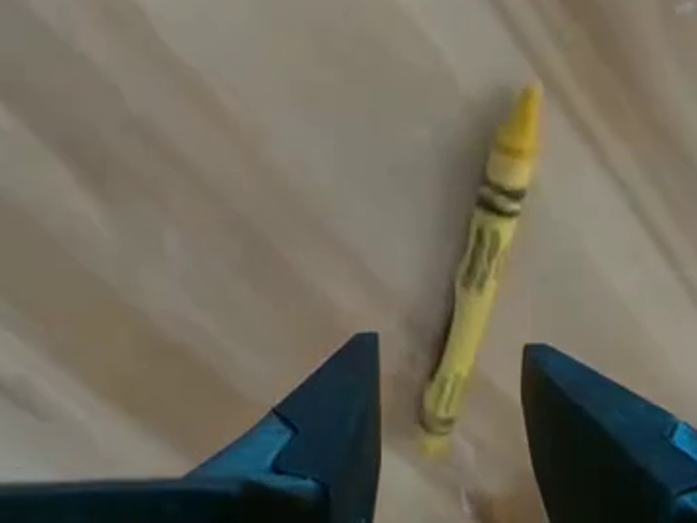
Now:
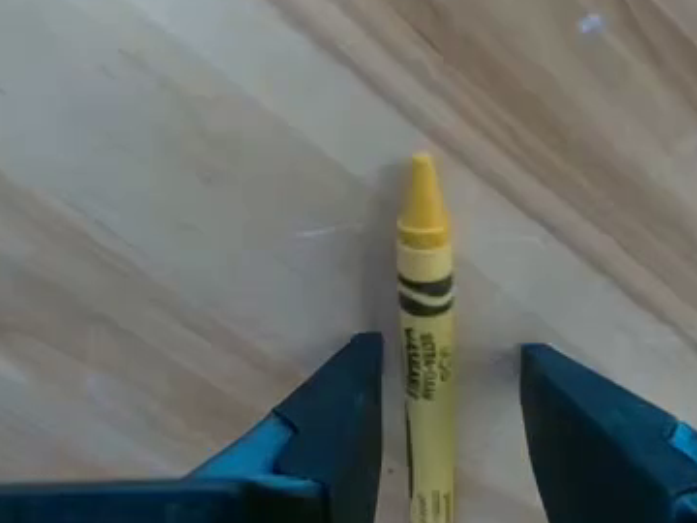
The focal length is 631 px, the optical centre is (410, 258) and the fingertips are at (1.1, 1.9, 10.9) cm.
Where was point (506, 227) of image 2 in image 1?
[575, 159]
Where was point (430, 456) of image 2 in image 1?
[462, 346]
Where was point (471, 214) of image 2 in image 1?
[552, 141]
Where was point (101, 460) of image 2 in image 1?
[154, 313]
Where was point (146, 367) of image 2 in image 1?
[228, 230]
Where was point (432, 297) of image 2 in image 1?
[506, 201]
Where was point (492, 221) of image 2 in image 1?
[565, 152]
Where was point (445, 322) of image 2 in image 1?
[510, 228]
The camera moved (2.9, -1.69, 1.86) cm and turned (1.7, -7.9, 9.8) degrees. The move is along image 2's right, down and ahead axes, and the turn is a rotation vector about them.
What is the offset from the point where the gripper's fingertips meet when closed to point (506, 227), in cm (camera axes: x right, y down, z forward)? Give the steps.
In image 1: (575, 159)
Lens distortion: small
Without the rotation = (575, 159) rotated by (-1.7, 7.9, -9.8) degrees = (652, 139)
Parallax in x = 652 - 506 = 146 px
Pixels from centre = 652 - 410 = 242 px
Depth = (focal length * move right - pixels from centre * move ahead) / parallax = (631 * 2.9 - 242 * 1.86) / 146 = (1829.9 - 450.12) / 146 = 1379.78 / 146 = 9.5 cm
Right of the camera = (x - centre x) * depth / focal length = (506 - 410) * 9.5 / 631 = 1.4 cm
Down from the camera = (y - centre y) * depth / focal length = (227 - 258) * 9.5 / 631 = -0.5 cm
Offset = (right, down, depth) - fingertips = (1.4, -0.5, 9.5) - (1.1, 1.9, 10.9) = (0.3, -2.4, -1.4) cm
Would closing now pinch that exact spot? no
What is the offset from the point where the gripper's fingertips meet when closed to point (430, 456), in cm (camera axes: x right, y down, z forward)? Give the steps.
In image 1: (462, 346)
Lens distortion: small
Without the rotation = (462, 346) rotated by (-1.7, 7.9, -9.8) degrees = (568, 349)
Parallax in x = 568 - 430 = 138 px
Pixels from centre = 568 - 410 = 158 px
Depth = (focal length * move right - pixels from centre * move ahead) / parallax = (631 * 2.9 - 158 * 1.86) / 138 = (1829.9 - 293.88) / 138 = 1536.02 / 138 = 11.1 cm
Right of the camera = (x - centre x) * depth / focal length = (430 - 410) * 11.1 / 631 = 0.4 cm
Down from the camera = (y - centre y) * depth / focal length = (456 - 258) * 11.1 / 631 = 3.5 cm
Offset = (right, down, depth) - fingertips = (0.4, 3.5, 11.1) - (1.1, 1.9, 10.9) = (-0.7, 1.6, 0.2) cm
Would closing now pinch that exact spot? maybe
